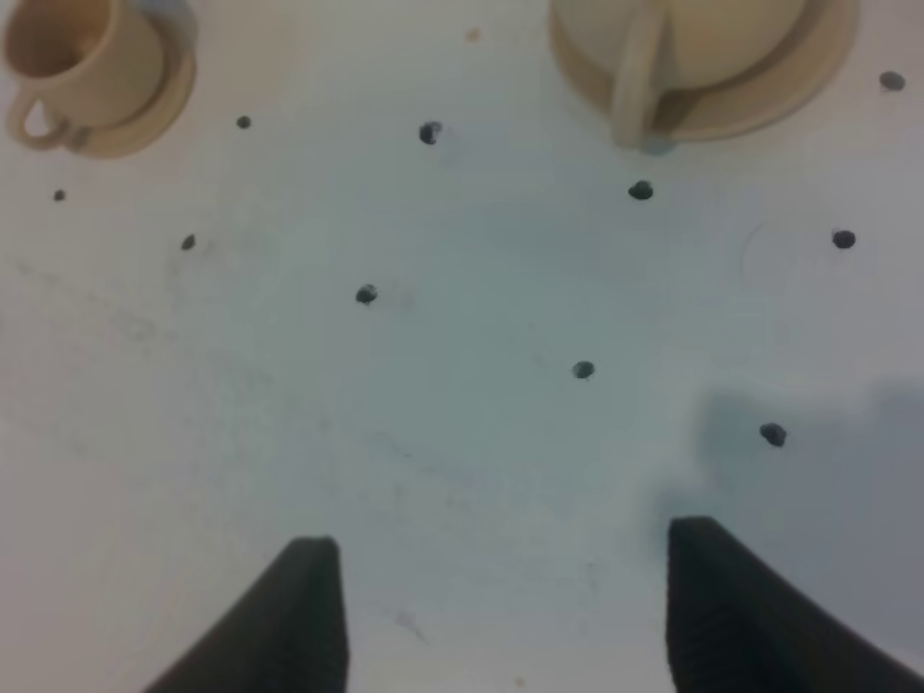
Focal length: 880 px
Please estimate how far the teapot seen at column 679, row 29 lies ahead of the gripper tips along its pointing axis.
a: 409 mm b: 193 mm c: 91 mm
b
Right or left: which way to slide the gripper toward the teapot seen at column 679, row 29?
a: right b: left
a
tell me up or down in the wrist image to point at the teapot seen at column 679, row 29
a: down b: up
b
